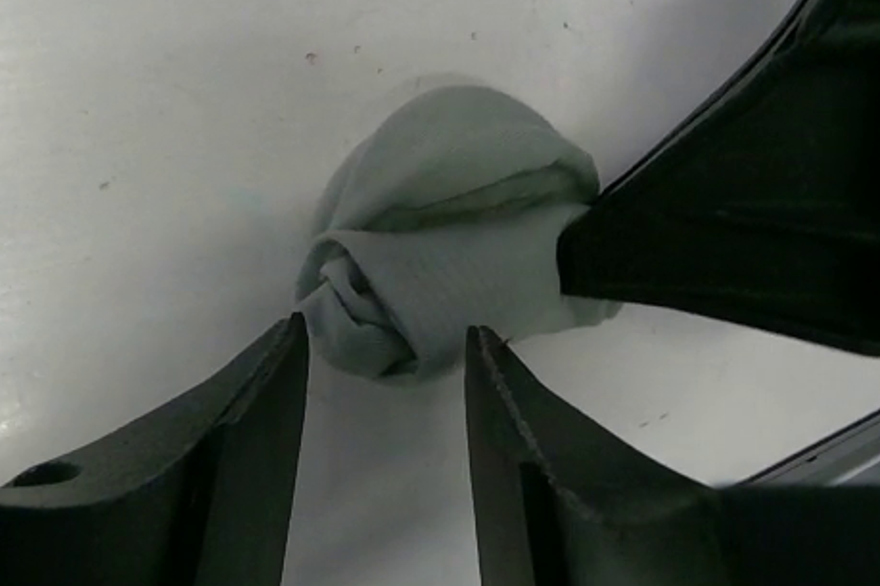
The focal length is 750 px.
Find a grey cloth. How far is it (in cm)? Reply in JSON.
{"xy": [441, 217], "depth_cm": 18.1}
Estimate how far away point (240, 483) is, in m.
0.093
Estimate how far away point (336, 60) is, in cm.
18.2
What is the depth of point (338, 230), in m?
0.172
